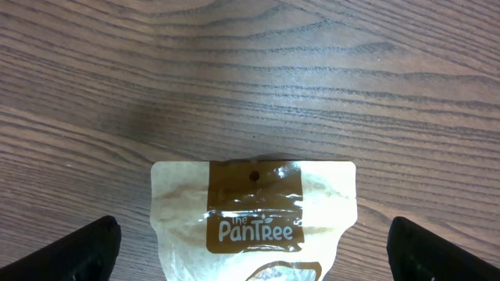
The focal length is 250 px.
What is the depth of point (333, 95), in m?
0.189
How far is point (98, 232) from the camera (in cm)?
7.9
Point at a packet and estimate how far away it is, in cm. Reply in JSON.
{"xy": [275, 221], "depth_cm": 18.9}
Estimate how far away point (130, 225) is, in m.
0.201
